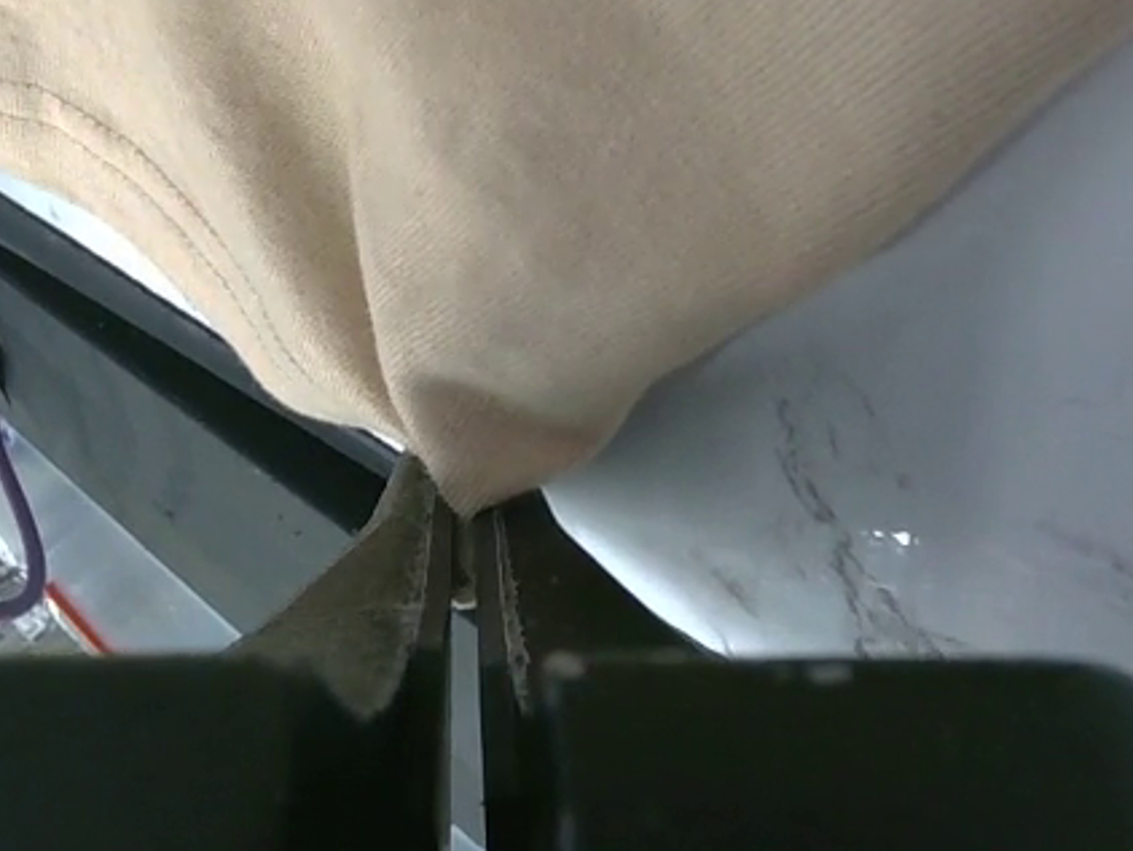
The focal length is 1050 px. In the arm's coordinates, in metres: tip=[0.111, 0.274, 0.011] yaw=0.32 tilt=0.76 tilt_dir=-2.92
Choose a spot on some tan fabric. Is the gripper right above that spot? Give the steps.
Tan fabric: pixel (498, 20)
Spot straight below the gripper: (484, 446)
Offset right in the picture ≈ 0.002 m
Offset up in the picture ≈ 0.069 m
Picture right, in the arm's axes = (cos(yaw), sin(yaw)) = (cos(0.32), sin(0.32)) = (0.949, 0.315)
Picture up, in the arm's axes = (-sin(yaw), cos(yaw)) = (-0.315, 0.949)
Move = offset right × picture right + offset up × picture up = 0.002 × (0.949, 0.315) + 0.069 × (-0.315, 0.949) = (-0.020, 0.066) m
Goal = tip + move = (0.111, 0.274) + (-0.020, 0.066) = (0.091, 0.340) m
Distance to move = √((-0.020)² + 0.066²) = 0.069 m
Lined up (within 0.02 m)? 0.069 ≥ 0.02, so no
